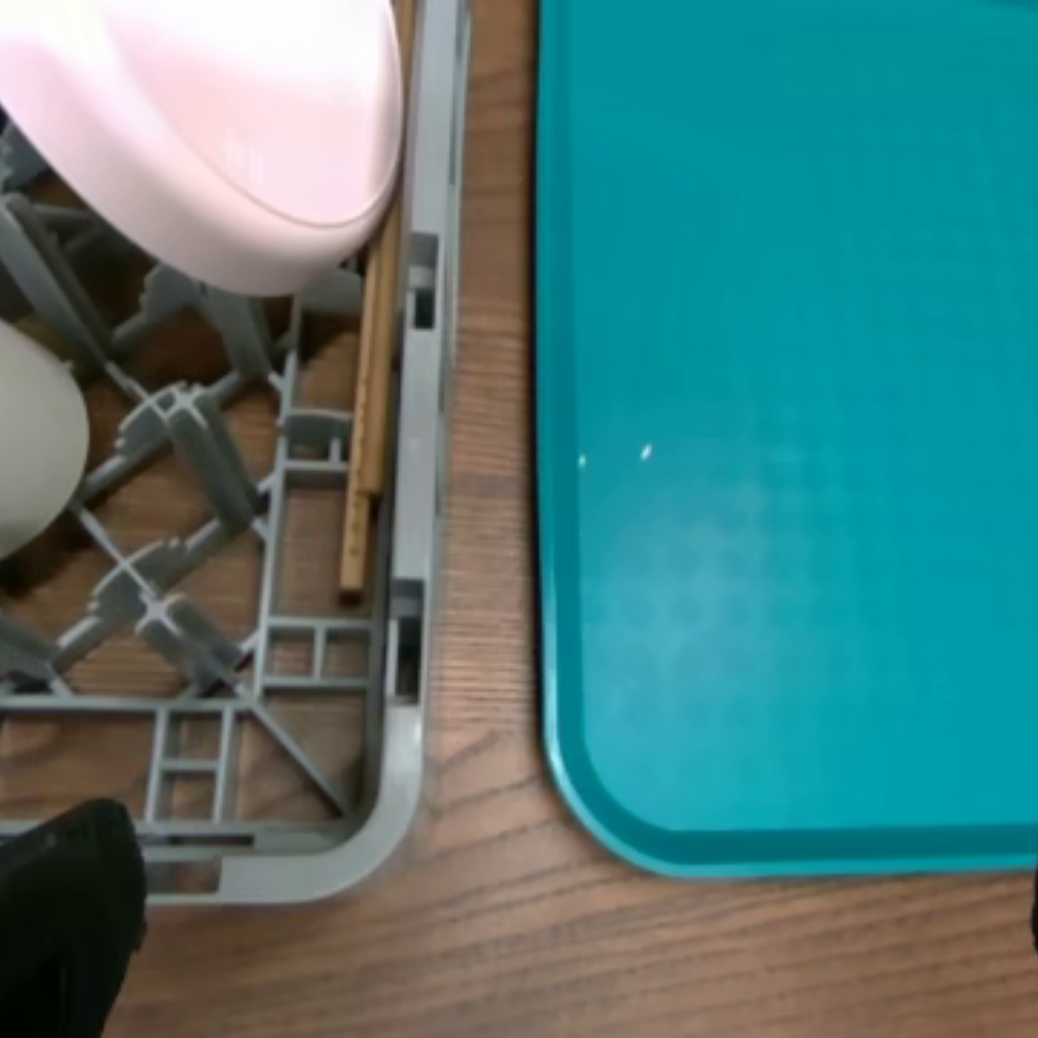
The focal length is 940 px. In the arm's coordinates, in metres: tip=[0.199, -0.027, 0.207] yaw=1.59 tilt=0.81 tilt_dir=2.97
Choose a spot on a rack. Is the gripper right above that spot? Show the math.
Rack: pixel (390, 779)
Going straight down, the gripper lands at: (456, 847)
Error right in the image ≈ -0.021 m
Error up in the image ≈ 0.014 m
Image right, in the arm's axes = (cos(yaw), sin(yaw)) = (cos(1.59), sin(1.59)) = (-0.019, 1.000)
Image up, in the arm's axes = (-sin(yaw), cos(yaw)) = (-1.000, -0.019)
Move = error right × image right + error up × image up = -0.021 × (-0.019, 1.000) + 0.014 × (-1.000, -0.019) = (-0.014, -0.021) m
Target = tip + move = (0.199, -0.027) + (-0.014, -0.021) = (0.185, -0.048) m
Distance to move = √((-0.014)² + (-0.021)²) = 0.025 m
Lined up (within 0.02 m)? 0.025 ≥ 0.02, so no
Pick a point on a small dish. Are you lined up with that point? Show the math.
Small dish: pixel (260, 131)
Going straight down, the gripper lands at: (456, 847)
Error right in the image ≈ -0.068 m
Error up in the image ≈ 0.179 m
Image right, in the arm's axes = (cos(yaw), sin(yaw)) = (cos(1.59), sin(1.59)) = (-0.019, 1.000)
Image up, in the arm's axes = (-sin(yaw), cos(yaw)) = (-1.000, -0.019)
Move = error right × image right + error up × image up = -0.068 × (-0.019, 1.000) + 0.179 × (-1.000, -0.019) = (-0.178, -0.071) m
Target = tip + move = (0.199, -0.027) + (-0.178, -0.071) = (0.021, -0.098) m
Distance to move = √((-0.178)² + (-0.071)²) = 0.192 m
Lined up (within 0.02 m)? 0.192 ≥ 0.02, so no
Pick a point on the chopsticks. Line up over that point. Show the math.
Chopsticks: pixel (367, 376)
Going straight down, the gripper lands at: (456, 847)
Error right in the image ≈ -0.039 m
Error up in the image ≈ 0.150 m
Image right, in the arm's axes = (cos(yaw), sin(yaw)) = (cos(1.59), sin(1.59)) = (-0.019, 1.000)
Image up, in the arm's axes = (-sin(yaw), cos(yaw)) = (-1.000, -0.019)
Move = error right × image right + error up × image up = -0.039 × (-0.019, 1.000) + 0.150 × (-1.000, -0.019) = (-0.149, -0.042) m
Target = tip + move = (0.199, -0.027) + (-0.149, -0.042) = (0.050, -0.069) m
Distance to move = √((-0.149)² + (-0.042)²) = 0.155 m
Lined up before the move (within 0.02 m)? 0.155 ≥ 0.02, so no
